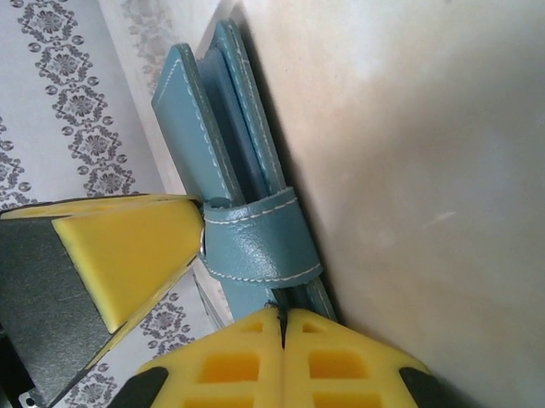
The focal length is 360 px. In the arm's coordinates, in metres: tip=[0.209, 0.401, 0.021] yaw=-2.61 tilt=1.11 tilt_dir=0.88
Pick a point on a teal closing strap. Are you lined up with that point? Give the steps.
Teal closing strap: at (260, 244)
Where the gripper would land if lowered straight down: (325, 307)
Offset right in the picture ≈ -0.010 m
Offset up in the picture ≈ 0.024 m
Picture right, in the arm's axes = (cos(yaw), sin(yaw)) = (cos(-2.61), sin(-2.61)) = (-0.862, -0.507)
Picture up, in the arm's axes = (-sin(yaw), cos(yaw)) = (0.507, -0.862)
Move = offset right × picture right + offset up × picture up = -0.010 × (-0.862, -0.507) + 0.024 × (0.507, -0.862) = (0.021, -0.016) m
Target = tip + move = (0.209, 0.401) + (0.021, -0.016) = (0.230, 0.385) m
Distance to move = √(0.021² + (-0.016)²) = 0.026 m
Lined up (within 0.02 m)? 0.026 ≥ 0.02, so no
